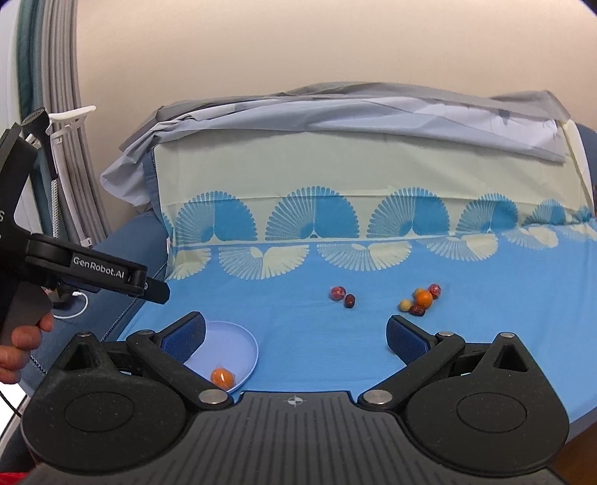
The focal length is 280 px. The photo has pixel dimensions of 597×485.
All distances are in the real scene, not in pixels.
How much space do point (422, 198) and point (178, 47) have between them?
1.013m

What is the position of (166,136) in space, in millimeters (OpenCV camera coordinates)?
(-415, -361, 767)

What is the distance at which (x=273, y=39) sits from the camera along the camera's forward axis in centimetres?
75.6

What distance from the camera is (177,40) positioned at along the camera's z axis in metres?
0.751

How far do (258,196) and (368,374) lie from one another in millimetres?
583

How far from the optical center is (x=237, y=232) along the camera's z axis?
0.841 m

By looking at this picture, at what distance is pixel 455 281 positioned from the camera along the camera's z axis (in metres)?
0.595

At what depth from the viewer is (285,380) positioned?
1.403ft

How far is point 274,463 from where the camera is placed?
1.50 inches

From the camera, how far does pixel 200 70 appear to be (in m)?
0.809

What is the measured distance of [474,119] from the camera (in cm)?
68.6

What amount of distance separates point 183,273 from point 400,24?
1.126m

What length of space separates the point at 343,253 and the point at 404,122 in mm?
428

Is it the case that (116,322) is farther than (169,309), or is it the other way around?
(169,309)

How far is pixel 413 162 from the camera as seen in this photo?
0.751 meters

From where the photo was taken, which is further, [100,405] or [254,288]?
[254,288]

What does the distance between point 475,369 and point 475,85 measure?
1.139m

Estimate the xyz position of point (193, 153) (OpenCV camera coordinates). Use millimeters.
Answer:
(-322, -298, 786)

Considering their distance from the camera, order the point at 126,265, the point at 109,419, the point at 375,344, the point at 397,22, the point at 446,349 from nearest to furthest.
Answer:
1. the point at 109,419
2. the point at 446,349
3. the point at 126,265
4. the point at 375,344
5. the point at 397,22

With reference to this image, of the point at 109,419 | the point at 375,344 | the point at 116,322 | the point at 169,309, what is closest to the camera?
the point at 109,419

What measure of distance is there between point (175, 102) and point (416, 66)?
84.5cm

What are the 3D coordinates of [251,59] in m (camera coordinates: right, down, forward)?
(-0.158, -0.655, 0.790)

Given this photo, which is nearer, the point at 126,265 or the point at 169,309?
the point at 126,265
